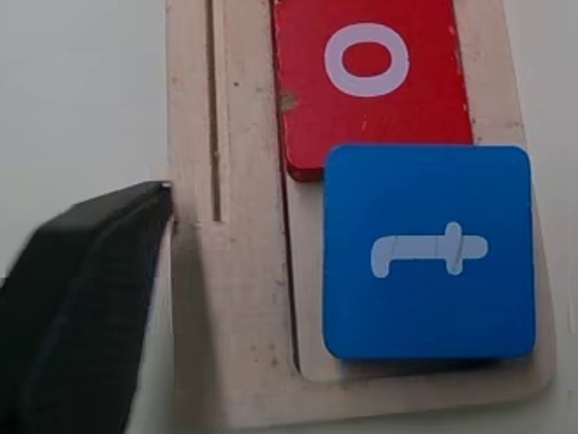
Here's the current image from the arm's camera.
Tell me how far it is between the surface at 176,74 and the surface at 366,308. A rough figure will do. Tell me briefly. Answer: The real-world distance between the surface at 176,74 and the surface at 366,308 is approximately 2 inches.
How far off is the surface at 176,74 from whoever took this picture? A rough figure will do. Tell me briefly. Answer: Relative to the camera, the surface at 176,74 sits at a depth of 5 inches.
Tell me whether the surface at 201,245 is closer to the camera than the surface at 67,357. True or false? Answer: False.
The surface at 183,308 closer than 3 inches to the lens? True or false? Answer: False.
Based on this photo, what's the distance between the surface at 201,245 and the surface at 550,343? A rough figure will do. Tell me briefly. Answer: The distance from the surface at 201,245 to the surface at 550,343 is 2 inches.
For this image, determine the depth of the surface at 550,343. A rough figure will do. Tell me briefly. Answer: The camera is separated from the surface at 550,343 by 4 inches.
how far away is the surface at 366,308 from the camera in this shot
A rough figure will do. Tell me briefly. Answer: The surface at 366,308 is at a depth of 4 inches.
